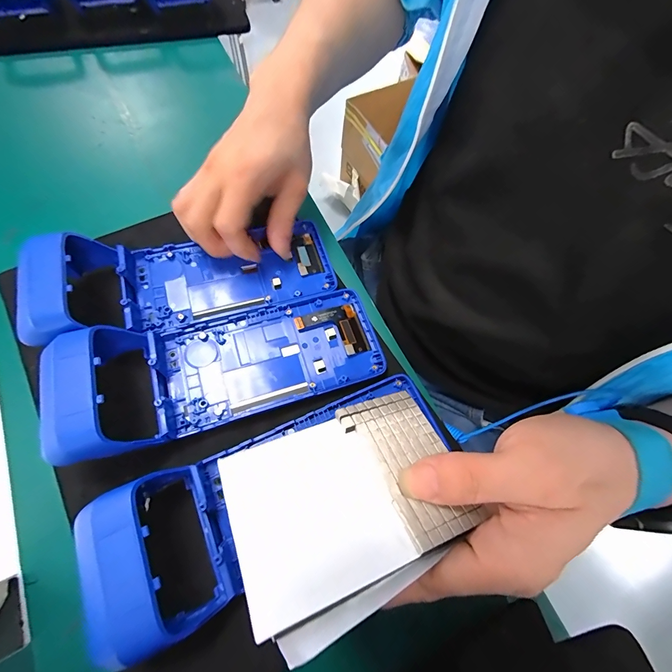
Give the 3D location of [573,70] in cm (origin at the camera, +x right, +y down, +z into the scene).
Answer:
(11.0, -12.3, 15.6)

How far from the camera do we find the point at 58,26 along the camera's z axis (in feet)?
1.371

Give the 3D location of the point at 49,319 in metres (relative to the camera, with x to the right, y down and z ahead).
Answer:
(-0.186, -0.011, 0.219)

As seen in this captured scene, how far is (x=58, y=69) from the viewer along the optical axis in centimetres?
40.5

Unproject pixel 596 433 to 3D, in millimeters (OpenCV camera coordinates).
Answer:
(122, 46, 158)

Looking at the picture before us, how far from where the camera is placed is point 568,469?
0.460ft

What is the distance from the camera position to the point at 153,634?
157mm

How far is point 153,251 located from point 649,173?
324 millimetres

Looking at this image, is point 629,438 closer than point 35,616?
Yes

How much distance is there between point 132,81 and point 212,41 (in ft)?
0.391

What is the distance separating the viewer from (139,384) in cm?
25.1

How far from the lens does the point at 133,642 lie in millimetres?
156

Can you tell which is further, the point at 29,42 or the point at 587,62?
the point at 29,42

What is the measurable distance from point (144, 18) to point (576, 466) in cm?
66.2

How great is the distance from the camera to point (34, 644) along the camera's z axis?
0.646ft

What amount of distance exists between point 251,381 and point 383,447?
120 mm

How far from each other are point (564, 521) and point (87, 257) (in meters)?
0.353

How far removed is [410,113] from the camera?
287mm

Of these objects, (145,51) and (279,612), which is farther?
(145,51)

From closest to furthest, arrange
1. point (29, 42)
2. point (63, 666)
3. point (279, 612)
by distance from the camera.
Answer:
point (279, 612)
point (63, 666)
point (29, 42)

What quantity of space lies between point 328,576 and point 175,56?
22.96 inches

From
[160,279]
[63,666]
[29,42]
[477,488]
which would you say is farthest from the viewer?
[29,42]

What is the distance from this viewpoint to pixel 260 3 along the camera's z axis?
6.234 feet
